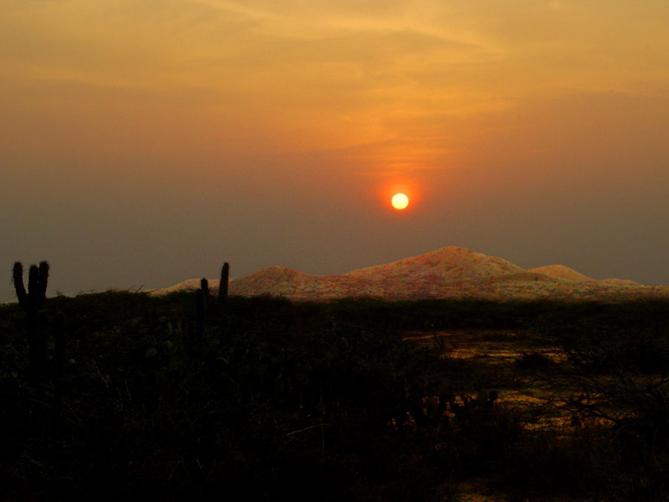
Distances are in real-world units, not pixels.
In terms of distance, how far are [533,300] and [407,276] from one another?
20.7 meters

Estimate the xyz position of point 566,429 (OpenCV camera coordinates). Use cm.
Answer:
(293, 225, 916)

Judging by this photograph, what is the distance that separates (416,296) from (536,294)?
828 cm

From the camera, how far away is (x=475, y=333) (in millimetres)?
26631

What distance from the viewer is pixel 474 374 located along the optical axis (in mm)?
13903

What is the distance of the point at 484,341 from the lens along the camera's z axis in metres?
23.2

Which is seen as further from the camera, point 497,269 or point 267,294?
point 497,269

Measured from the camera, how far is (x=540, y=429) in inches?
324

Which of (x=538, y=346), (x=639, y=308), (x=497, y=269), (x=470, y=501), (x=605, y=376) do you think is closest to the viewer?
(x=470, y=501)

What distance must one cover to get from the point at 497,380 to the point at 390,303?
24339mm

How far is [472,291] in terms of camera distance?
50784mm

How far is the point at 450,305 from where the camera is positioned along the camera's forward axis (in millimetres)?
35531

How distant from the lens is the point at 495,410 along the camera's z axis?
8492 millimetres

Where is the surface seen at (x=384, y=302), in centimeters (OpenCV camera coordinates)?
(270, 278, 3917)

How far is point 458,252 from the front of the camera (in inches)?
2459

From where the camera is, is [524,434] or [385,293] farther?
[385,293]

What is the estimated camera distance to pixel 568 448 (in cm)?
759

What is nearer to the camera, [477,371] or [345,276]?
[477,371]

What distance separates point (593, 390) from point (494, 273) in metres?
49.4

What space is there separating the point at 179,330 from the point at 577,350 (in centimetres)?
563

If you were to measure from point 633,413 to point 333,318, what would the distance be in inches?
170

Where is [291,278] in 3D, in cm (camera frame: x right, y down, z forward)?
(-352, 221, 5880)

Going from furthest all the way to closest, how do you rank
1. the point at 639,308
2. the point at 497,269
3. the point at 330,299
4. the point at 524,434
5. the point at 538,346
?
the point at 497,269 → the point at 330,299 → the point at 639,308 → the point at 538,346 → the point at 524,434
